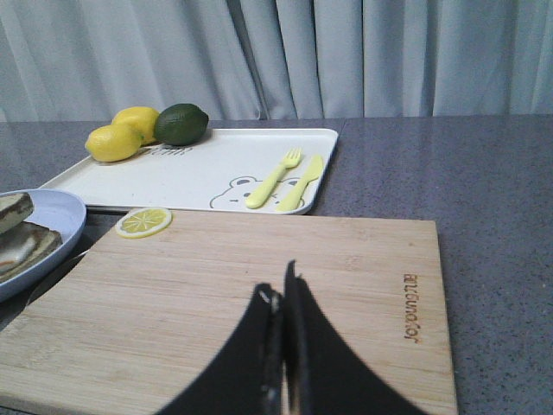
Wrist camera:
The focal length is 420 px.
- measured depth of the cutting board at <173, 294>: 0.344 metres
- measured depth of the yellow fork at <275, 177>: 0.528 metres
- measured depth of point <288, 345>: 0.093 metres
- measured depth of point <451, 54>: 0.630 metres
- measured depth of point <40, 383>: 0.282 metres
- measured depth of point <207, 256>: 0.384 metres
